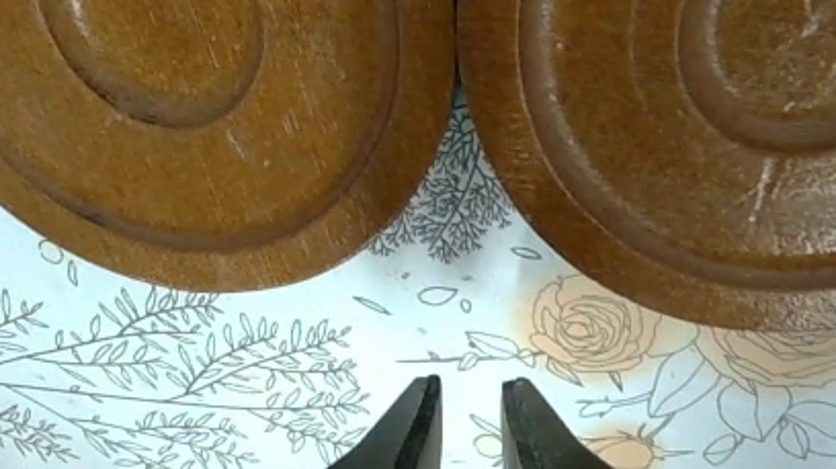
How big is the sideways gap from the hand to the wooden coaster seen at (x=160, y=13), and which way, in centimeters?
left: 5.3
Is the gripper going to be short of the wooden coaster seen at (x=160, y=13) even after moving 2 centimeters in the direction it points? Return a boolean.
True
